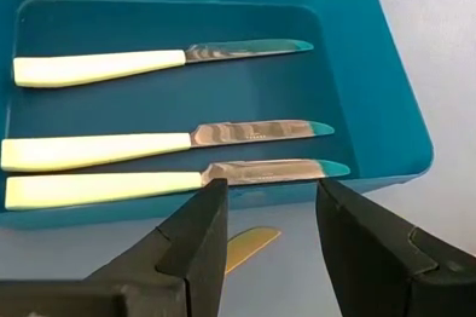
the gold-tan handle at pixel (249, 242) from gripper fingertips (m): 0.150
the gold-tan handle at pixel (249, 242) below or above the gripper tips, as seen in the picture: below
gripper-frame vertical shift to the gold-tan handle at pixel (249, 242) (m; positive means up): -0.098
